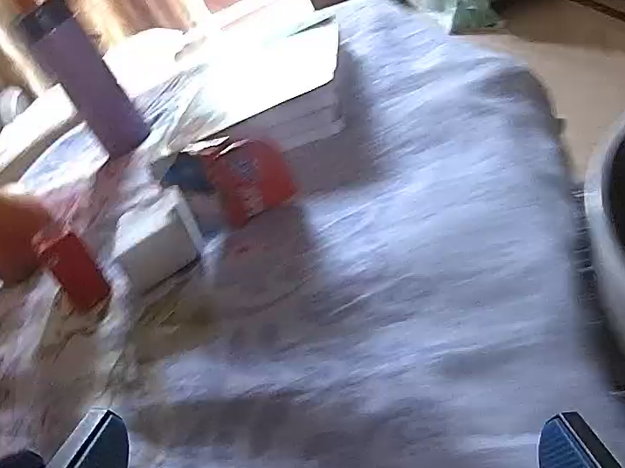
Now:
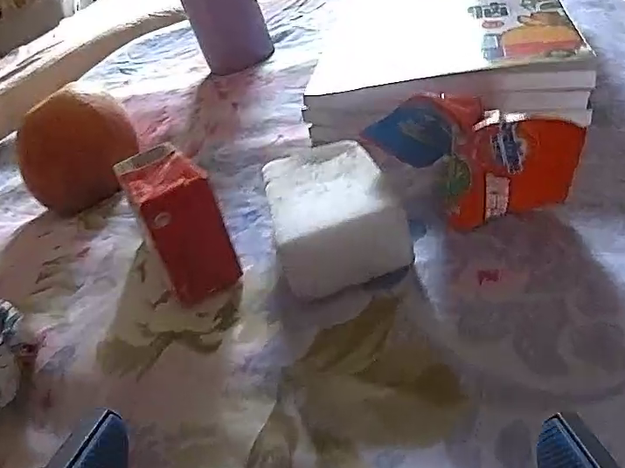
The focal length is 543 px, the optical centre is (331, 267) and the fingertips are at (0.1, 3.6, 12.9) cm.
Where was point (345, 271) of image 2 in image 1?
[159, 268]
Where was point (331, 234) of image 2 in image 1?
[142, 247]
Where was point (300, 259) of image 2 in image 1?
[130, 266]
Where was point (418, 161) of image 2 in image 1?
[206, 190]
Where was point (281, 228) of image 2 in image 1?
[116, 252]
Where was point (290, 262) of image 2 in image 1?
[124, 269]
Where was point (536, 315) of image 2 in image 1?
[261, 264]
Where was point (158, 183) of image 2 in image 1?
[49, 241]
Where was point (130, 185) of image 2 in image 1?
[38, 248]
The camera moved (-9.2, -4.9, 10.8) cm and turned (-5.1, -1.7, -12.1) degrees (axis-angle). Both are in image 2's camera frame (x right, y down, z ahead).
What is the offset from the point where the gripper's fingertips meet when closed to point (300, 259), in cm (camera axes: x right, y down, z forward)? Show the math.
In image 1: (130, 266)
Lens distortion: too large to triangulate
Estimated depth ≈ 19.5 cm
Right of the camera = (x - centre x) · depth / focal length = (300 - 331) · 19.5 / 543 = -1.1 cm
Down from the camera = (y - centre y) · depth / focal length = (259 - 267) · 19.5 / 543 = -0.3 cm
Offset = (right, down, depth) - fingertips = (-1.1, -0.3, 19.5) - (0.1, 3.6, 12.9) = (-1.2, -3.9, 6.6) cm
Would the fingertips close on that exact spot? no
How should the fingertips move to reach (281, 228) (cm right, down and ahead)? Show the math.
In image 1: (116, 252)
Lens distortion: too large to triangulate
Estimated depth ≈ 19.7 cm
Right of the camera = (x - centre x) · depth / focal length = (281 - 331) · 19.7 / 543 = -1.8 cm
Down from the camera = (y - centre y) · depth / focal length = (228 - 267) · 19.7 / 543 = -1.4 cm
Offset = (right, down, depth) - fingertips = (-1.8, -1.4, 19.7) - (0.1, 3.6, 12.9) = (-1.9, -5.0, 6.8) cm
Would the fingertips close on that exact spot? no
